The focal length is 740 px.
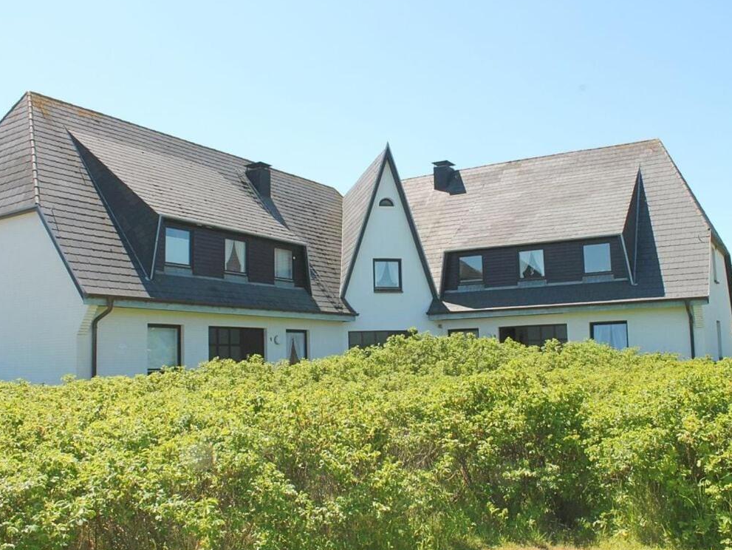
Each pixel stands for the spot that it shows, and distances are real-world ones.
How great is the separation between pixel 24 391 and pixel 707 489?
8655 mm

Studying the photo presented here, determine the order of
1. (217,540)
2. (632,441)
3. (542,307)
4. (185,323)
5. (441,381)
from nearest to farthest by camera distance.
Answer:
(217,540)
(632,441)
(441,381)
(185,323)
(542,307)

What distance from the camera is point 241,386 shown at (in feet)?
29.1

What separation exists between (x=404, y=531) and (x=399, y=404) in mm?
1414

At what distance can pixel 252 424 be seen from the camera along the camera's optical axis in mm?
6668

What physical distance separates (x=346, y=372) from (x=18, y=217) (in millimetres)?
10950

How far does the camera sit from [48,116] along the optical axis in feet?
69.1

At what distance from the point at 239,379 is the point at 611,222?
17305mm

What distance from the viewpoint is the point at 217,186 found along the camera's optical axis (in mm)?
23970

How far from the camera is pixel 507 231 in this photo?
2632 cm

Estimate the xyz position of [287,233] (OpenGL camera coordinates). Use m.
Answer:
(-2.55, 1.33, -24.17)

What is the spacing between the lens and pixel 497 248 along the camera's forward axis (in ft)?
85.5

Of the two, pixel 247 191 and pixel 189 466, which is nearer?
pixel 189 466

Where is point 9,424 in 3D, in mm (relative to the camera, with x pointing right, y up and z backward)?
(-3338, -1399, -6939)

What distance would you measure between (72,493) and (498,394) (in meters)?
4.60

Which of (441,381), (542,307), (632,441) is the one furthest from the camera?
(542,307)

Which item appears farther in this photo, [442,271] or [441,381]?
[442,271]

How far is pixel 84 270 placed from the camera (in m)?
17.0

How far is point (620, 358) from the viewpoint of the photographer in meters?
13.1

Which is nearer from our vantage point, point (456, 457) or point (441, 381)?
point (456, 457)

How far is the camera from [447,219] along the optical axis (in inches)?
1129

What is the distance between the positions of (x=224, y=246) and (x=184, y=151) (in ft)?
18.1

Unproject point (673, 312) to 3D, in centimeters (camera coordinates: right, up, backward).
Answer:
(953, -116, -2308)
